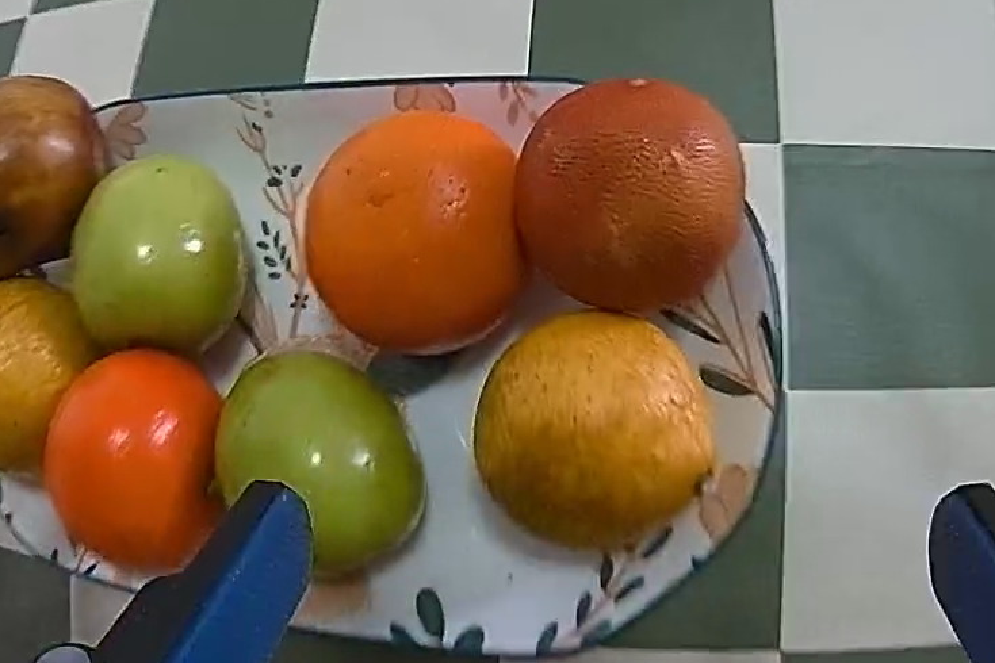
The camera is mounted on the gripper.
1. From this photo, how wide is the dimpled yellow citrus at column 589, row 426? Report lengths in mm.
53 mm.
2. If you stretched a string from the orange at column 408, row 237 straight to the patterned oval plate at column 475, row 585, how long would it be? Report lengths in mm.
95 mm.
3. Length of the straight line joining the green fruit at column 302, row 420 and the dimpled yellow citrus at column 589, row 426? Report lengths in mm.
71 mm.
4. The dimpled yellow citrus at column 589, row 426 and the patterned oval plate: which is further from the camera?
The patterned oval plate.
